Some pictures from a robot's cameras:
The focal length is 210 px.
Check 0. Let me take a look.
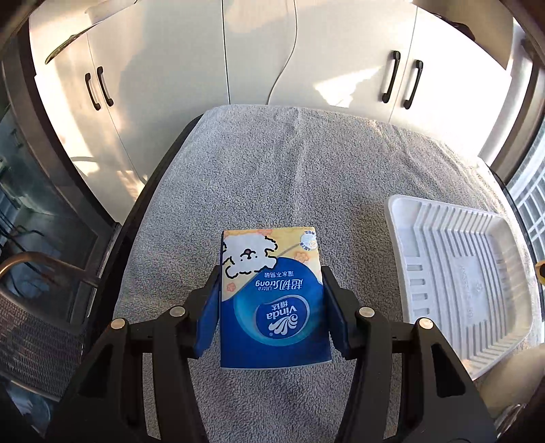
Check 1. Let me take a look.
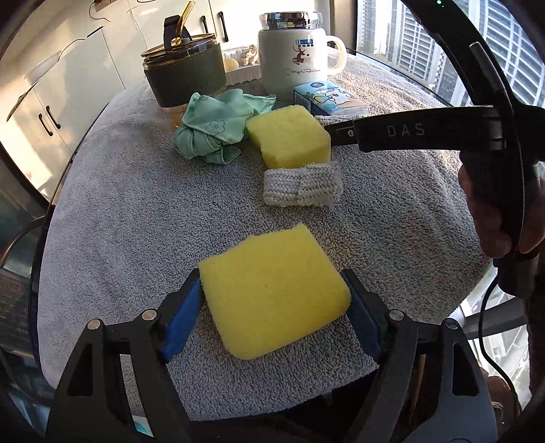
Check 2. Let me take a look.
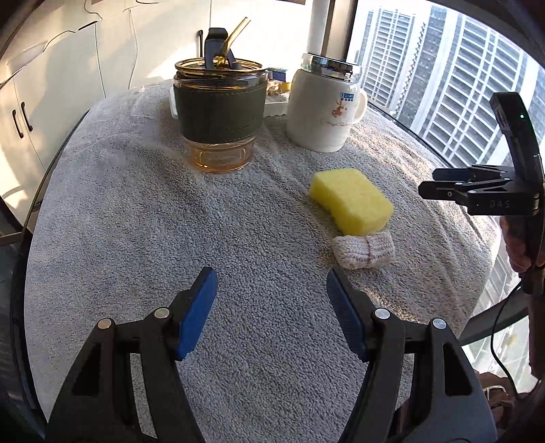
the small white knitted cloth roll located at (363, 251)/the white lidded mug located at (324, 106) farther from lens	The white lidded mug
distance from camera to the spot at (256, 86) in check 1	0.285 m
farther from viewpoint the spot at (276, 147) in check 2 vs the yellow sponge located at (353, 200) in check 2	The spot at (276, 147) in check 2
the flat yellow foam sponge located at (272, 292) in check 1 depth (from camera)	0.095 m
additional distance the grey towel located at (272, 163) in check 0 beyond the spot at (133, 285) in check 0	0.094 m
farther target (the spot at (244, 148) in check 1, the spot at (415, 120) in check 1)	The spot at (244, 148) in check 1
